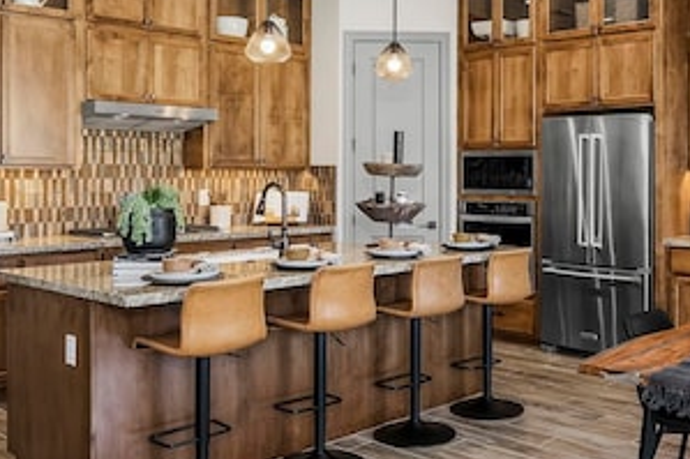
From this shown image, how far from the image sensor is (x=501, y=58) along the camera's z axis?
6768mm

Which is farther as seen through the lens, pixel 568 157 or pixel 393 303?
pixel 568 157

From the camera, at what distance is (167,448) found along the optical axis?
3.86 meters

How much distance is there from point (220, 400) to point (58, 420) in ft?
2.16

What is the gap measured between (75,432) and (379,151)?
402 centimetres

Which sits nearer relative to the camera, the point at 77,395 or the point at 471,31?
the point at 77,395

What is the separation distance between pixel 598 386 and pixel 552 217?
1.45 meters

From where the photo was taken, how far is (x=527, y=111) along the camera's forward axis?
6.61m

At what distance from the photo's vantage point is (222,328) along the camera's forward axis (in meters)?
3.52

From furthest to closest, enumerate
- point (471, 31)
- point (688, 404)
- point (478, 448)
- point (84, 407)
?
point (471, 31) > point (478, 448) > point (84, 407) > point (688, 404)

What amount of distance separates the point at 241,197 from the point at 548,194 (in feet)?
8.44

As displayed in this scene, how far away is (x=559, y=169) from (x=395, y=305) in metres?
2.40

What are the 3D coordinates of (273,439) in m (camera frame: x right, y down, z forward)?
(-0.32, 0.99, 4.28)

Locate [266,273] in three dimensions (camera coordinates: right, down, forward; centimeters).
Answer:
(-33, 19, 390)

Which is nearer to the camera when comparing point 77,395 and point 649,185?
point 77,395

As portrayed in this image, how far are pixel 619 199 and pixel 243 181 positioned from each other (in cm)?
313

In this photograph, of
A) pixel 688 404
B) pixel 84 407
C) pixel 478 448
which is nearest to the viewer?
pixel 688 404

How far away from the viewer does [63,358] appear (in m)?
3.78

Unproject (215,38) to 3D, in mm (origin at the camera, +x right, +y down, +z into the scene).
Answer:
(-974, -1482, 6811)

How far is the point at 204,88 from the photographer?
676 centimetres

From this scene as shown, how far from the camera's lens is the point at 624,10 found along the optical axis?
600cm

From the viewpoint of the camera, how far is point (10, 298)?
13.8 feet

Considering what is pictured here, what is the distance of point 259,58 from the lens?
4.48 metres
